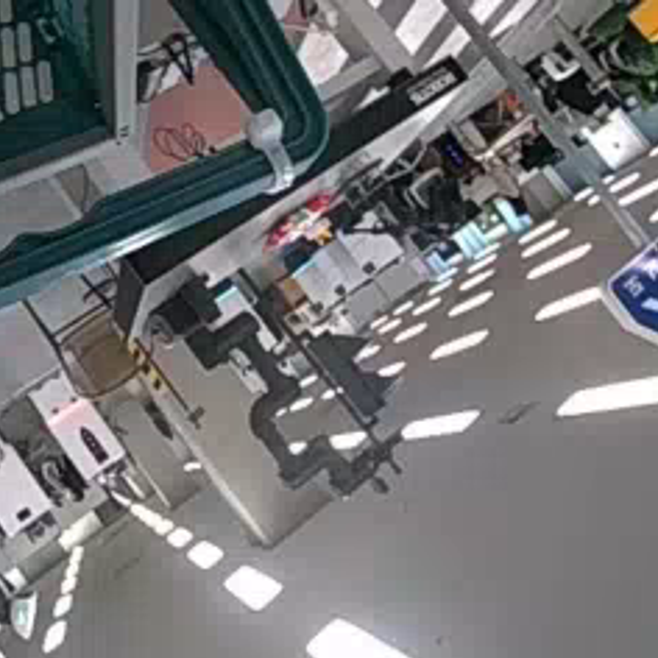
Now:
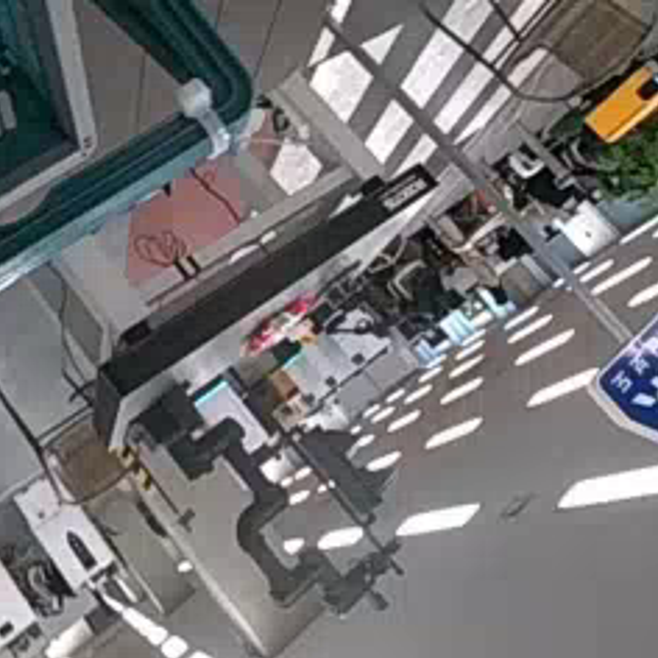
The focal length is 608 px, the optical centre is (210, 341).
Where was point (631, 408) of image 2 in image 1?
[640, 313]
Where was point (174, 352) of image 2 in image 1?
[197, 240]
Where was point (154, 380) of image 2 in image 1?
[176, 269]
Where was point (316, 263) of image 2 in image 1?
[338, 158]
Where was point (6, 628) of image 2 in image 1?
[25, 513]
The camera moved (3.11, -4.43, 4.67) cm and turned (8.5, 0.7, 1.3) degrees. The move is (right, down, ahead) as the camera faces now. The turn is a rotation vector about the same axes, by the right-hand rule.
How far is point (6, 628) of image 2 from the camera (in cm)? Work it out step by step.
Same point in image 1: (25, 513)
Lens distortion: small
With the camera's turn undone = (25, 513) rotated by (-8.5, -0.7, -1.3) degrees = (11, 621)
Disparity in y = 621 - 628 = -7 px, too small to triangulate
Estimated depth ~ 528.5 cm
